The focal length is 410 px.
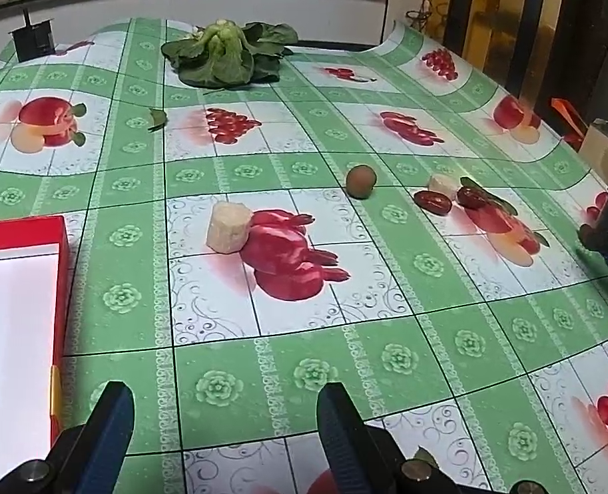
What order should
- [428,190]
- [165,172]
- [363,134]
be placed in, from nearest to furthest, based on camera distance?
[165,172] < [428,190] < [363,134]

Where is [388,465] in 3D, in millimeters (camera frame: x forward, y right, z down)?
(78, 20, 46)

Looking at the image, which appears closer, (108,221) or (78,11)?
(108,221)

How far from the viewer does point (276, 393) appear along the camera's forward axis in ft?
0.596

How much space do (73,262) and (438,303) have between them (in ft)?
0.748

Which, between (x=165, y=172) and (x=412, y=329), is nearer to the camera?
(x=412, y=329)

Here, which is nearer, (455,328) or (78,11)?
(455,328)

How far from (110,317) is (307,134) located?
0.268 meters

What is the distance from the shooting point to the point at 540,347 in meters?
0.229

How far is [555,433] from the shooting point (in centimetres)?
18.2

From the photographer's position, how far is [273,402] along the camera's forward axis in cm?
17.8

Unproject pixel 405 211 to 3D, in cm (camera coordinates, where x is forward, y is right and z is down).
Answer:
(31.6, 8.0, -2.8)

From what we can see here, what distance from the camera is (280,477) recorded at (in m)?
0.151

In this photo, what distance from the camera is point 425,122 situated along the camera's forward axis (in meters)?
0.480

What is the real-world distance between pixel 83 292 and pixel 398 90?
51.9 cm

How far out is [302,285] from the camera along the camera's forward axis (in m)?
0.238

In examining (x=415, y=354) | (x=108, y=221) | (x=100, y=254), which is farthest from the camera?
(x=108, y=221)

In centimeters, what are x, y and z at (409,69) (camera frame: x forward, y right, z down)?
(64.9, 19.2, -30.4)

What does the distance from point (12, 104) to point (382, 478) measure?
0.437m

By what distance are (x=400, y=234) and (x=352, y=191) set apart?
5.0 centimetres

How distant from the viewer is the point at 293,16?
4.220 feet

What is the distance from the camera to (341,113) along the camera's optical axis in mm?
454

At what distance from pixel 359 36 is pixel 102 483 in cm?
162.2
